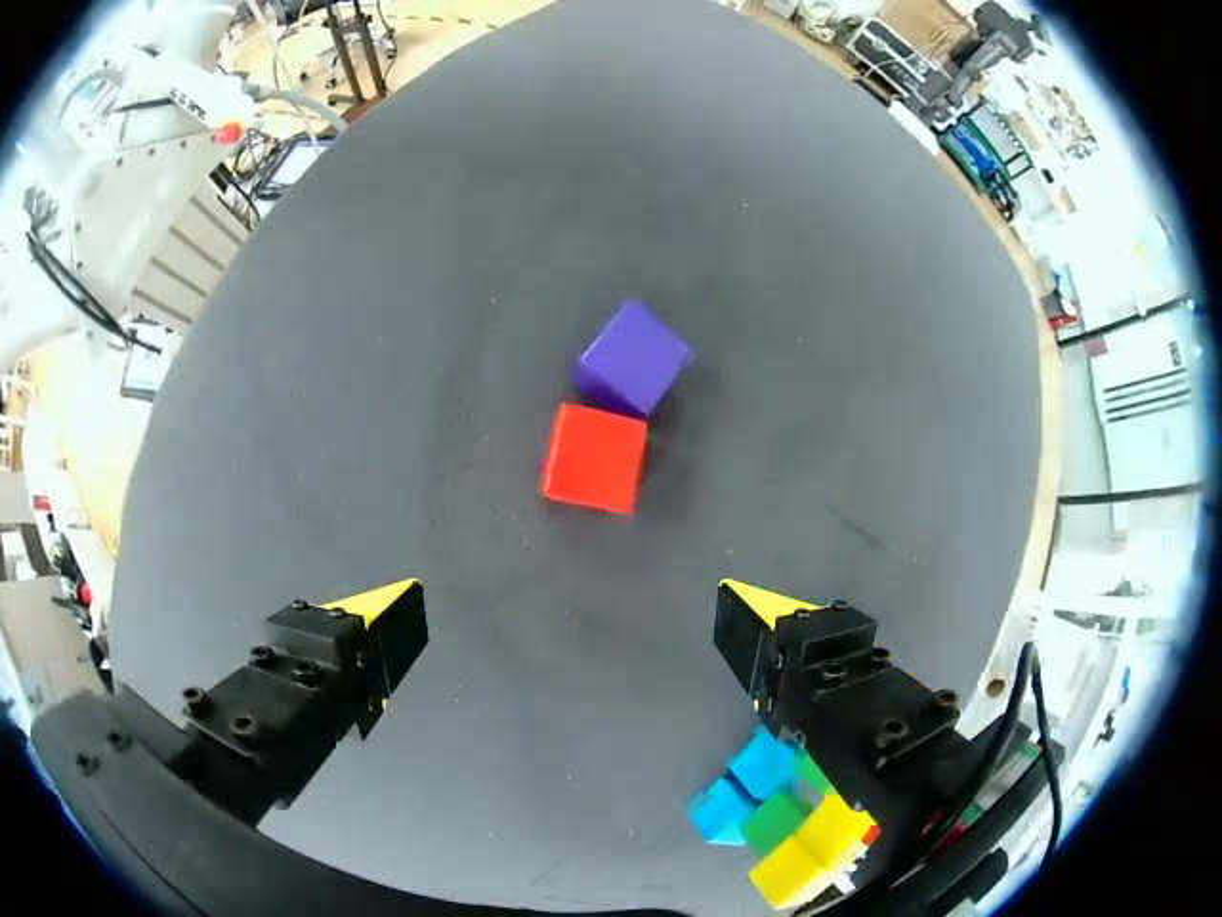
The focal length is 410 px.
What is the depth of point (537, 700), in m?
0.144
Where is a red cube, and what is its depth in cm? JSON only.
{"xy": [592, 455], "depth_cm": 12.7}
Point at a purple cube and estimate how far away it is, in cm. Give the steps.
Position in the image: (632, 354)
Endpoints: (596, 337), (665, 393)
Span in the image = √((665 − 596)² + (393 − 337)²) = 89 px
Real span ≈ 2.9 cm
Depth = focal length × real span ÷ span in the image = 410 × 2.9 ÷ 89 = 13.4 cm
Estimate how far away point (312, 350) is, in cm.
14.5
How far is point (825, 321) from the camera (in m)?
0.177
